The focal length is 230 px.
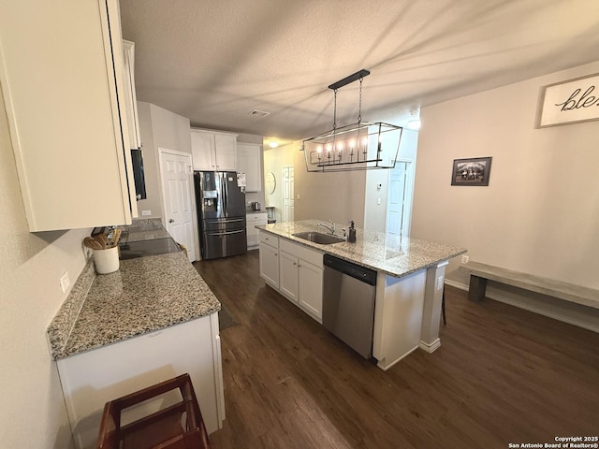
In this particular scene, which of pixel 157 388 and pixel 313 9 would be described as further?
pixel 313 9

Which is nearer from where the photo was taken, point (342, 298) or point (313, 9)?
point (313, 9)

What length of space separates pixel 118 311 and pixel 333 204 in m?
4.59

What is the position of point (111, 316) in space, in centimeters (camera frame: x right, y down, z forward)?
(-88, 43, 110)

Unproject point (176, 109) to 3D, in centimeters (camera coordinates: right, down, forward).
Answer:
(-189, -176, 360)

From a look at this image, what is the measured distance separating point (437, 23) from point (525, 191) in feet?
7.23

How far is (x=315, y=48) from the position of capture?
1.94 meters

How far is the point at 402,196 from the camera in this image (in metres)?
5.43

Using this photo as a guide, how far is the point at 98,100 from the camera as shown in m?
0.82

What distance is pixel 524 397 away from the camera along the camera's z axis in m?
1.68

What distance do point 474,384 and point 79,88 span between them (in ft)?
9.32

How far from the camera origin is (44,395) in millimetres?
794

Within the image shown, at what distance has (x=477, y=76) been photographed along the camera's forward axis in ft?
8.24

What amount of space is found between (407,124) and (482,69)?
7.33 ft

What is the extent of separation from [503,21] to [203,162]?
4.35m

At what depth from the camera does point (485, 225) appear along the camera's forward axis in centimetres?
305

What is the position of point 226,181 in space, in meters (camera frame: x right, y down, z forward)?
(-1.41, -0.84, 4.55)

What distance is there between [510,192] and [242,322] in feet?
11.4

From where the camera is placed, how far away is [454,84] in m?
2.72

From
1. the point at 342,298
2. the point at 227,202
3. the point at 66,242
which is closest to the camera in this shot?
the point at 66,242

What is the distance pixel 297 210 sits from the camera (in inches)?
255

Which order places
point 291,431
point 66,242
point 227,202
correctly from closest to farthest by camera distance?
point 66,242
point 291,431
point 227,202

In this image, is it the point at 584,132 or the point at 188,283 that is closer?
the point at 188,283
